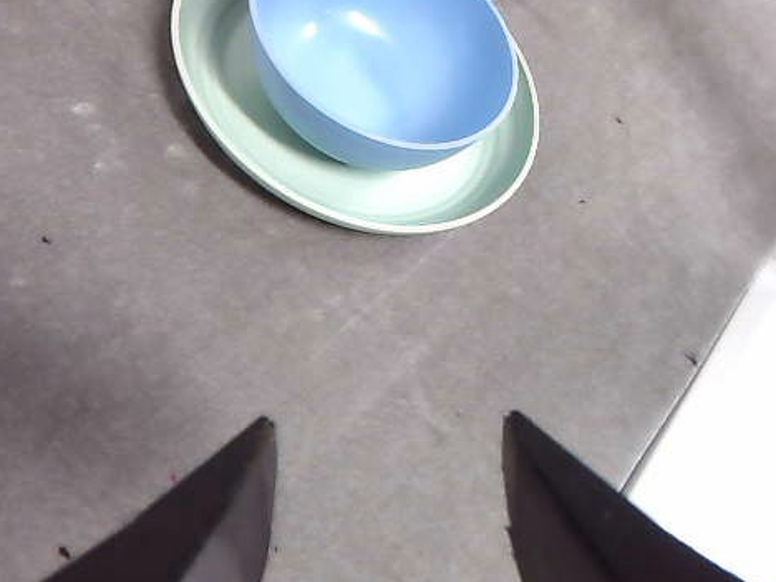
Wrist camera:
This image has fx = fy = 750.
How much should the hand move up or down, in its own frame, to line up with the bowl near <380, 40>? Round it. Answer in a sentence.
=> Move 4 cm up.
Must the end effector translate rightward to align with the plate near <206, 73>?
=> no
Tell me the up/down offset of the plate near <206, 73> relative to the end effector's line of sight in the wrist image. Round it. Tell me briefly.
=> Should be 3 cm up.
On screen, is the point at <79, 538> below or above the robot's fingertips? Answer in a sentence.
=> The point at <79, 538> appears below the robot's fingertips in the image.
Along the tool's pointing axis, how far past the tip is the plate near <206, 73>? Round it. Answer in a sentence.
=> The plate near <206, 73> is 26 cm ahead.
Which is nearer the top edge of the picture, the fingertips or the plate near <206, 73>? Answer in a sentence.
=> The plate near <206, 73> is closer to the top edge than the fingertips.
